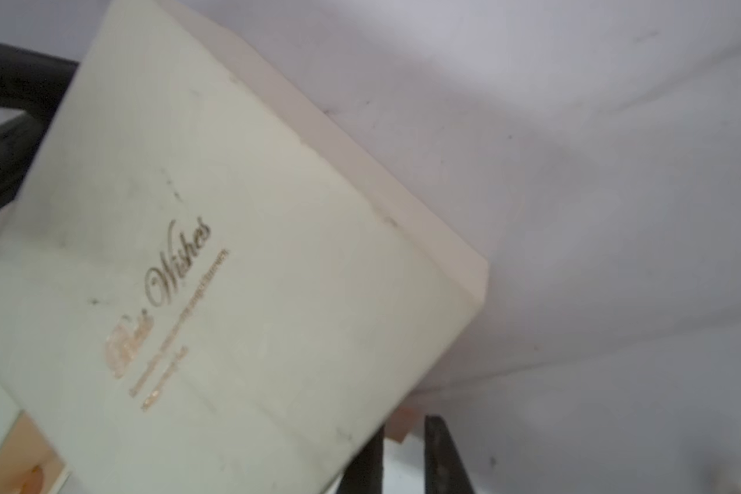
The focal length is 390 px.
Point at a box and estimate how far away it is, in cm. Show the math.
Pixel: (216, 280)
Edges: (34, 162), (359, 450)
Span in the image = √((359 - 34)² + (450 - 162)²) = 434 px
Physical span ≈ 9.1 cm
Distance = focal length · physical span / span in the image = 390 · 9.1 / 434 = 8.2 cm
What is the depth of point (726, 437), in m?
0.086
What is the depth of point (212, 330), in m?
0.078
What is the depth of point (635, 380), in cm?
9.0
